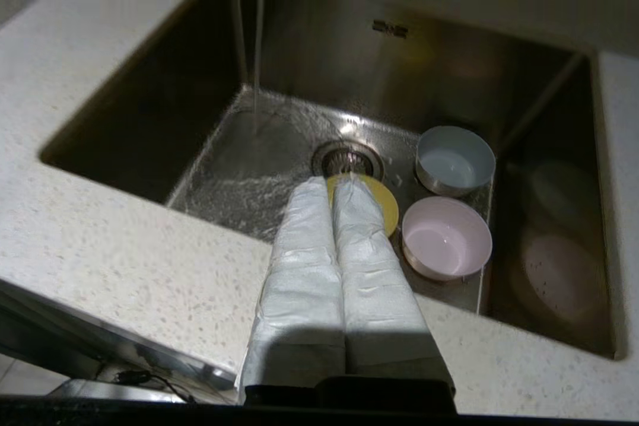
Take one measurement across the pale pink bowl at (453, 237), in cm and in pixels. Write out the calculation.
Actual size: about 11.6 cm
Opposite edges: (402, 240), (491, 236)
Size in pixels = sqrt((491 - 402)^2 + (240 - 236)^2) = 89 px
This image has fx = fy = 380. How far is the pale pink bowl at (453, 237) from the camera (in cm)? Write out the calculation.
Distance = focal length * actual size / size in pixels = 380 * 11.6 / 89 = 49.5 cm
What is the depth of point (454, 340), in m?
0.26
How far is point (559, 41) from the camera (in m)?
0.46
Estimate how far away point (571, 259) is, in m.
0.36
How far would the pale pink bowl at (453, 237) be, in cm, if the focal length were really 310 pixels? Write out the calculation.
Distance = focal length * actual size / size in pixels = 310 * 11.6 / 89 = 40.4 cm
